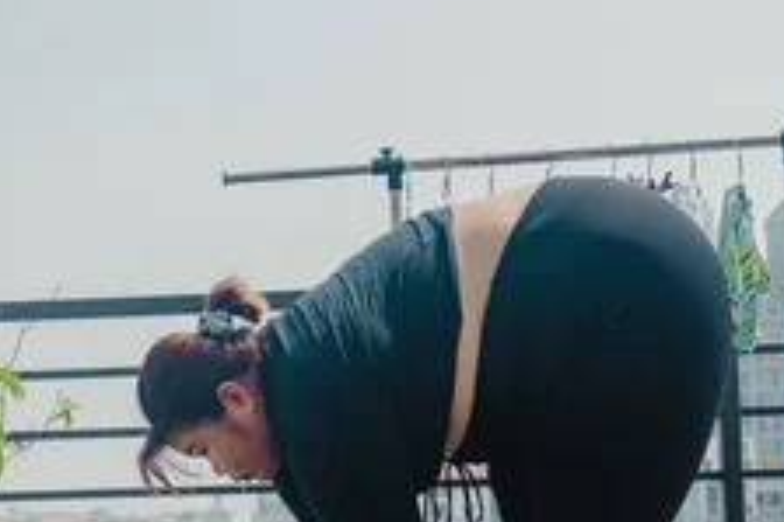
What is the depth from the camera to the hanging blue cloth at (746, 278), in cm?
349.6
